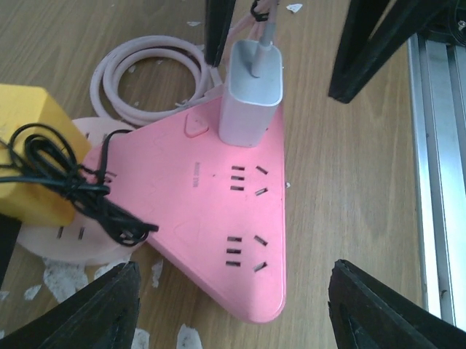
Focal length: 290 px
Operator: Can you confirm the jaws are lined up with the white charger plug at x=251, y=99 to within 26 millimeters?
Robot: no
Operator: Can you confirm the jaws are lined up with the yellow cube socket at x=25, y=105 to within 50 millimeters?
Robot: no
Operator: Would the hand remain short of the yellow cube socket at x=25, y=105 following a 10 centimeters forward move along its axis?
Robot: no
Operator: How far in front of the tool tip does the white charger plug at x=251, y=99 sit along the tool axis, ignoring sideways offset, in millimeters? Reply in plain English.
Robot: Only counting the approach direction, the white charger plug at x=251, y=99 is forward of the fingertip plane by 68 millimeters.
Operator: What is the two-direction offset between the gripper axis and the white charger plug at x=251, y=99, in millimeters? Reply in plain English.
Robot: To line the gripper up with the white charger plug at x=251, y=99 in its own frame, it should move 9 millimeters to the right and 47 millimeters up.
